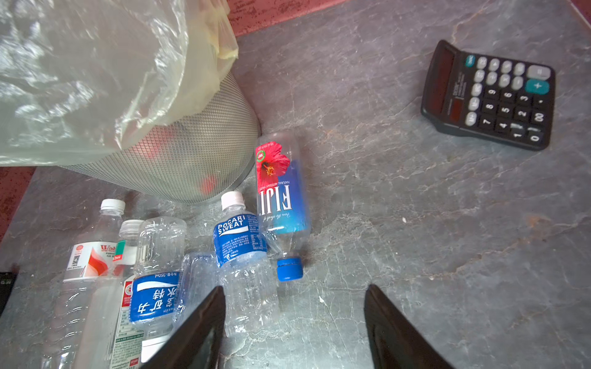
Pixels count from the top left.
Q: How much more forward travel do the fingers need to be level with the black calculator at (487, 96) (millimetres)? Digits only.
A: 220
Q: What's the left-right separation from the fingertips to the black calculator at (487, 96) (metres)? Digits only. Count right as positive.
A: 0.247
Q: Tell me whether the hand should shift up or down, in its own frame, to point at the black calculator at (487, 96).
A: up
